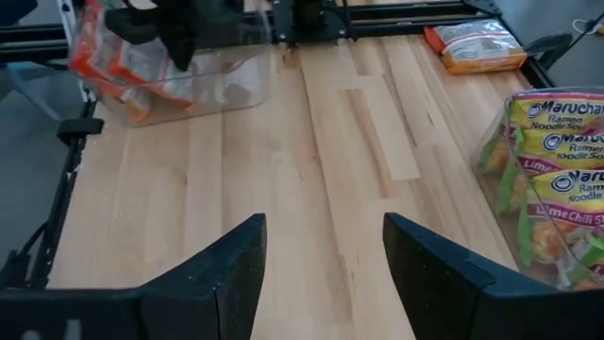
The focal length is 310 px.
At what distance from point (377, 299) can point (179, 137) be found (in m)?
0.346

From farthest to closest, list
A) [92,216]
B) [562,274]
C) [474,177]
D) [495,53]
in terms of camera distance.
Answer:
[495,53], [474,177], [92,216], [562,274]

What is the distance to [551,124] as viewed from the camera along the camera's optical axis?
0.358 meters

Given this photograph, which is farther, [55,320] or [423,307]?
[423,307]

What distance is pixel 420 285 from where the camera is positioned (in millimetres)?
81

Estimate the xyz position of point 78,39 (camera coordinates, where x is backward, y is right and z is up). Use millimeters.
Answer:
(-396, -288, 174)

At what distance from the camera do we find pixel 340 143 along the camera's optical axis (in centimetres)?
45.1

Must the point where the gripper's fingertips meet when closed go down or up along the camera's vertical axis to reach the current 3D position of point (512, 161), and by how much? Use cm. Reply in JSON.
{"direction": "up", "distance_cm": 3.3}

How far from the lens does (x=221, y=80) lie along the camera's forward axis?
50.9 centimetres

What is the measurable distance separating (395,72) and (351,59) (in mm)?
81

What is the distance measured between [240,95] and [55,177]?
127.7cm

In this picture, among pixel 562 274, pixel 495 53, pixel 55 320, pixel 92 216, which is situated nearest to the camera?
pixel 55 320

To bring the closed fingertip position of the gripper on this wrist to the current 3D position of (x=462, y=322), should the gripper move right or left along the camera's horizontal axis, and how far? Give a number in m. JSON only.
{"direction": "right", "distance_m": 0.024}

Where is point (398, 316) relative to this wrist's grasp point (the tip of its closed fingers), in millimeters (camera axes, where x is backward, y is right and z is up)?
(-224, 99, -139)

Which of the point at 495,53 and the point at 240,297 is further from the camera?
the point at 495,53

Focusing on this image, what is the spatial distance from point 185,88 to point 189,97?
0.050 ft

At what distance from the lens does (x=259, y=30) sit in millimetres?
555

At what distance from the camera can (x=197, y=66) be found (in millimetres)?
526

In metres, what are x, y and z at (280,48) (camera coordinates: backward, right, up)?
(-0.558, -0.034, 0.227)

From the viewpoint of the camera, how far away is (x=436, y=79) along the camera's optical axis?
52.4 centimetres

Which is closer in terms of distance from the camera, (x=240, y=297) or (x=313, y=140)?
(x=240, y=297)

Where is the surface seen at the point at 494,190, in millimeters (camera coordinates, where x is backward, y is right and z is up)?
(-405, 260, -23)

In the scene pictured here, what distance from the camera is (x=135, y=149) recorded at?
0.438 m

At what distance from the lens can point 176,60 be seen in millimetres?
414

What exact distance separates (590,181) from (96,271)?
56.0 centimetres

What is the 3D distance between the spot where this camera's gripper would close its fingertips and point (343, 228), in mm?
283

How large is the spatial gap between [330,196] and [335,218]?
31 millimetres
